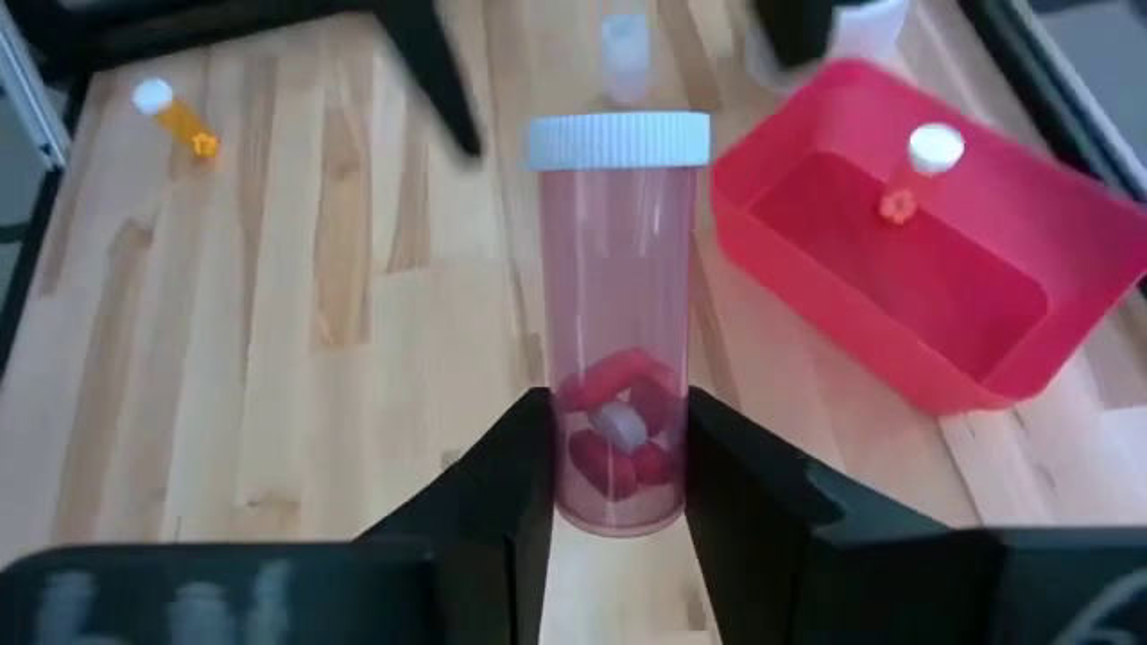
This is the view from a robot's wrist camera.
How wide does the white cap located at (934,142) measure?
Options: 2.7 cm | 1.4 cm
Answer: 2.7 cm
Estimate the camera's range to the white cap located at (934,142).
Options: 30.6 cm | 19.3 cm | 48.5 cm | 12.2 cm
Answer: 30.6 cm
